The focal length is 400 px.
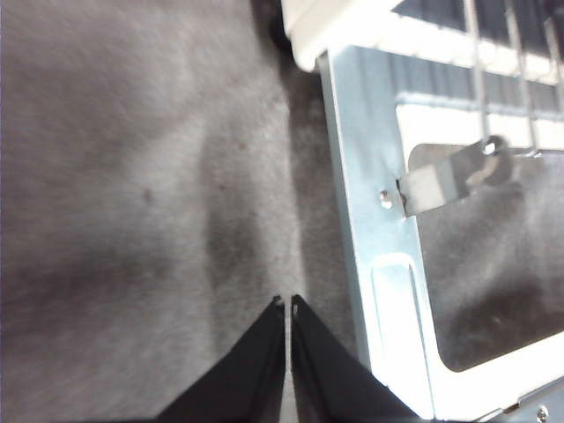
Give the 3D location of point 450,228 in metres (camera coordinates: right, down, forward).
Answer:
(0.088, 0.009, 0.218)

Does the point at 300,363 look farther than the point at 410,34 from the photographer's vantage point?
No

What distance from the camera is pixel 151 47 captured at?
15.5 cm

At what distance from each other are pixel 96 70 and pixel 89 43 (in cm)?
1.0

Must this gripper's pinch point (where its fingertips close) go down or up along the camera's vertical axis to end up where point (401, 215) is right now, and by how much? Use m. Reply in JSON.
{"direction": "up", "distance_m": 0.026}

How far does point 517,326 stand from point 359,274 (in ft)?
0.501

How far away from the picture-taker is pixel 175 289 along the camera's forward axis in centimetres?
14.4

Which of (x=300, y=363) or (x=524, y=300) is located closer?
(x=300, y=363)

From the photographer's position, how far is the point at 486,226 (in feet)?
0.765

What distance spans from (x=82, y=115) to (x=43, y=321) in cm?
6.9

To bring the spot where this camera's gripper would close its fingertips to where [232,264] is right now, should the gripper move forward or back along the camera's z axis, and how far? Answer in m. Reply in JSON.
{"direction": "forward", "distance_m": 0.022}

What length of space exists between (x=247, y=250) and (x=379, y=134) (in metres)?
0.068

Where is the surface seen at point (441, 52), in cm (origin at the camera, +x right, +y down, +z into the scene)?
(6.4, -6.6, 16.7)

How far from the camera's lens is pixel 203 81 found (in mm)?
163

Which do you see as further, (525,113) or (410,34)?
(525,113)

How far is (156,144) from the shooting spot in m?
0.149

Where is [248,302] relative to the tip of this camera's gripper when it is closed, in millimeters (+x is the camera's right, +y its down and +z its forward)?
(-16, 9, 23)

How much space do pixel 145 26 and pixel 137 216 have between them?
7.4cm

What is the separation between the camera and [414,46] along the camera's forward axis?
15.8cm

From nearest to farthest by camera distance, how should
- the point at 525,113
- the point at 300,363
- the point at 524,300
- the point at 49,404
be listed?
the point at 300,363
the point at 49,404
the point at 525,113
the point at 524,300

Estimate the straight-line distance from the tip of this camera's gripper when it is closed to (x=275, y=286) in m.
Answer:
0.031

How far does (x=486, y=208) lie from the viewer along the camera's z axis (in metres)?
0.236

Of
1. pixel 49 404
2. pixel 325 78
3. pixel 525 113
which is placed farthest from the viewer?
pixel 525 113

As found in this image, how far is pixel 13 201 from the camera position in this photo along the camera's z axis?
12.5cm

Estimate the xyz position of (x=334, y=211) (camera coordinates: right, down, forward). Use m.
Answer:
(0.021, 0.000, 0.183)

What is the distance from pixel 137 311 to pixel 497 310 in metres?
0.191

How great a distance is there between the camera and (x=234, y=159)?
163 mm
